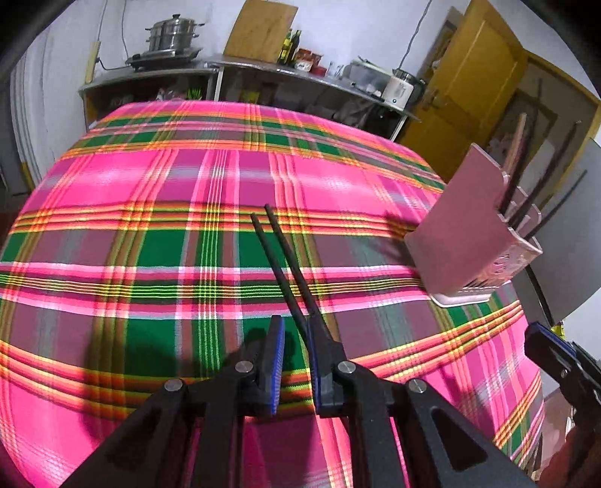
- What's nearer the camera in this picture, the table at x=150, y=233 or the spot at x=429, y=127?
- The table at x=150, y=233 is closest.
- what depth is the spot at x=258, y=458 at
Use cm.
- The spot at x=258, y=458 sits about 9.5 centimetres away.
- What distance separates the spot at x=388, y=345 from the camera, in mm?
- 162 millimetres.
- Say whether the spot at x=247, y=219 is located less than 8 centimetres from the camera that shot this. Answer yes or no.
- No
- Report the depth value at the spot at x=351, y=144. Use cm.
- It's about 38.7 centimetres away.
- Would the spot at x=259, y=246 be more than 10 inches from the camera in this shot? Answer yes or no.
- No
